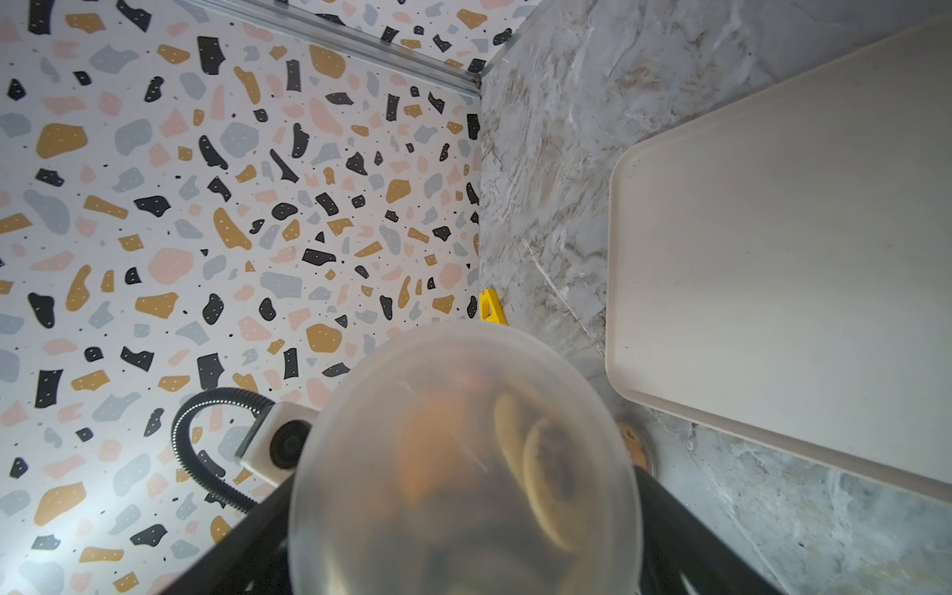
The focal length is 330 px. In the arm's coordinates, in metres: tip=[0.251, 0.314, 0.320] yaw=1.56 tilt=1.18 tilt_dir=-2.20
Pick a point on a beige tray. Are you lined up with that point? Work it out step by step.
Beige tray: pixel (781, 238)
Where the gripper would land if it went straight down: (860, 397)
Offset right in the image ≈ -0.033 m
Offset up in the image ≈ 0.111 m
Image right, in the arm's axes = (cos(yaw), sin(yaw)) = (cos(1.56), sin(1.56)) = (0.011, 1.000)
Image up, in the arm's axes = (-sin(yaw), cos(yaw)) = (-1.000, 0.011)
Move = offset right * image right + offset up * image up = -0.033 * (0.011, 1.000) + 0.111 * (-1.000, 0.011) = (-0.111, -0.032) m
Goal = tip + move = (0.251, 0.314) + (-0.111, -0.032) = (0.140, 0.282) m
Length of the move = sqrt((-0.111)^2 + (-0.032)^2) = 0.116 m
Lined up (within 0.02 m)? 0.116 >= 0.02, so no
